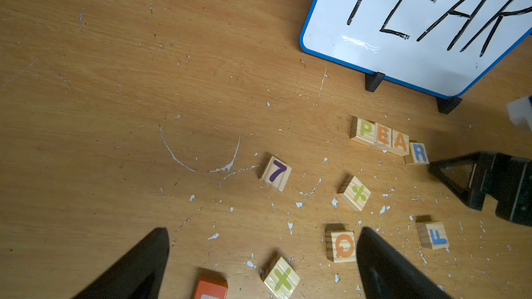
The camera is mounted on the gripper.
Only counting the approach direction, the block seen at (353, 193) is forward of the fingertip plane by 0.127 metres.
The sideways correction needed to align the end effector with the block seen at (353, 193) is 0.128 metres right.
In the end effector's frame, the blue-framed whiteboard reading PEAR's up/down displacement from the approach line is 0.091 metres up.
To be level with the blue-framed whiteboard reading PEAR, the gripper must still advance 0.239 metres.
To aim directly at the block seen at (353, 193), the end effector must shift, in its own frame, down.
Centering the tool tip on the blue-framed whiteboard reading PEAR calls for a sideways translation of 0.228 metres right.
